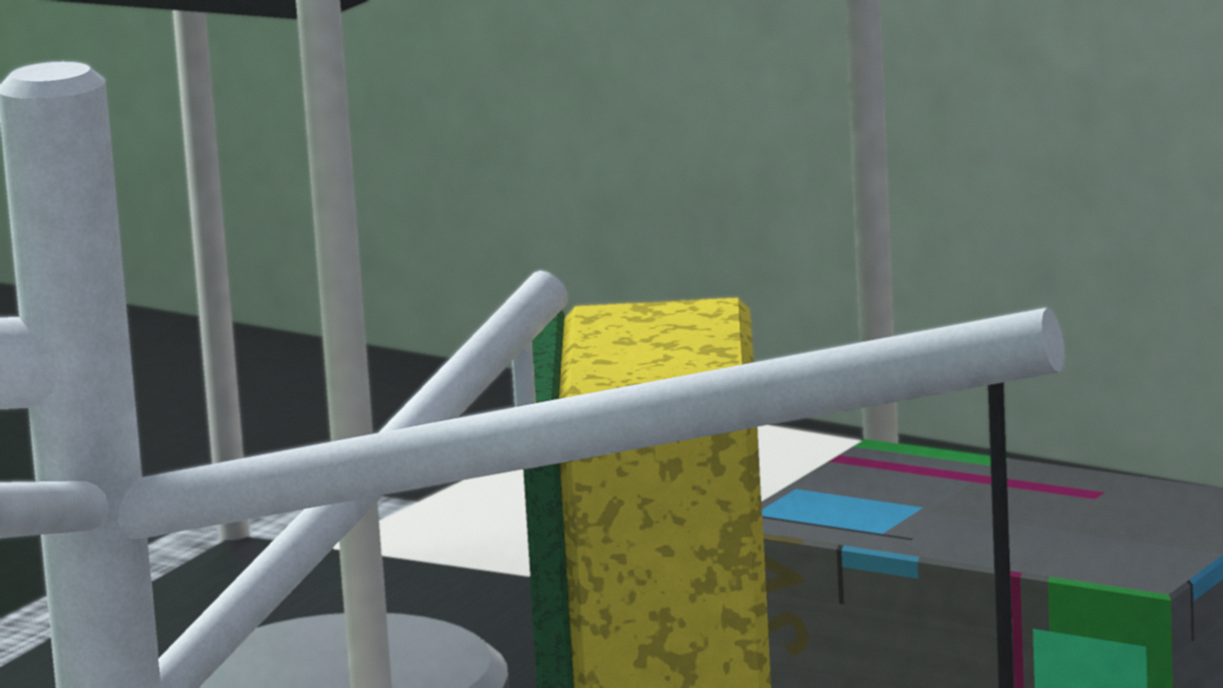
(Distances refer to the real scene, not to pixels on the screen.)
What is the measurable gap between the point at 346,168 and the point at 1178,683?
0.745 ft

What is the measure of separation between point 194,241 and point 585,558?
1.973 ft

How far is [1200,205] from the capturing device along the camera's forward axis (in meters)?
3.827

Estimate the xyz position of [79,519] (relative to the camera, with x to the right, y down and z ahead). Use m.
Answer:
(-0.073, 0.024, 0.633)

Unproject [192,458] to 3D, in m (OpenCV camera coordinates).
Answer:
(-0.374, 0.102, 4.125)

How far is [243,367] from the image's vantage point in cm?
438.1

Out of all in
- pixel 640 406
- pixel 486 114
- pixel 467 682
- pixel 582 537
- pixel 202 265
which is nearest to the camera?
pixel 640 406

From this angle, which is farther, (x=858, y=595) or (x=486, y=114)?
(x=486, y=114)

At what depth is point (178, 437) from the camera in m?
4.186

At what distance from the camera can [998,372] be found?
60.6 centimetres

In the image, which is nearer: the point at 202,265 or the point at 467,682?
the point at 467,682

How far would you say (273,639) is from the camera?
1173mm

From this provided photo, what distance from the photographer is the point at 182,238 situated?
178.74 inches

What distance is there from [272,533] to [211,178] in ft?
0.440

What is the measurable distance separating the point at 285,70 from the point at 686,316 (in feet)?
11.927

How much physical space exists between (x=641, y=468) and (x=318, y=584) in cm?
58.3

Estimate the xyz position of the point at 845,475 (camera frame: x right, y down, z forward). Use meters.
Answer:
(0.047, 0.027, 0.936)

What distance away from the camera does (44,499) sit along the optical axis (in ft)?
1.980

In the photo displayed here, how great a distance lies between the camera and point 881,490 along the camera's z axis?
0.926 metres

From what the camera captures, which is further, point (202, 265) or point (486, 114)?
point (486, 114)

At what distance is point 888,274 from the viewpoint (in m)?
1.224

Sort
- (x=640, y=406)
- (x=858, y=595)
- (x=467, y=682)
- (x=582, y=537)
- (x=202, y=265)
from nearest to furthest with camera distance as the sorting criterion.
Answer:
(x=640, y=406) → (x=582, y=537) → (x=858, y=595) → (x=467, y=682) → (x=202, y=265)

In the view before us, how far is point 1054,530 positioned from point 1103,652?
35 mm
